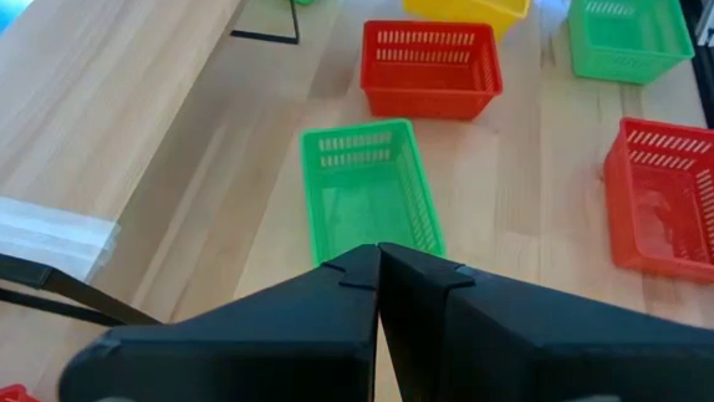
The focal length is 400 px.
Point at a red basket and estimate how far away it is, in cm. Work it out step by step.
Pixel: (431, 76)
Endpoints: (430, 116), (433, 23)
Span in the image = sqrt((433 - 430)^2 + (116 - 23)^2) = 93 px
True span ≈ 11.8 cm
Distance = focal length * true span / span in the image = 400 * 11.8 / 93 = 50.8 cm
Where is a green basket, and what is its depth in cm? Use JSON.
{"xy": [630, 36], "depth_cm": 57.6}
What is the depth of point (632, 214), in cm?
37.8
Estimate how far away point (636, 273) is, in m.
0.396
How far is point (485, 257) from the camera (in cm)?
40.8
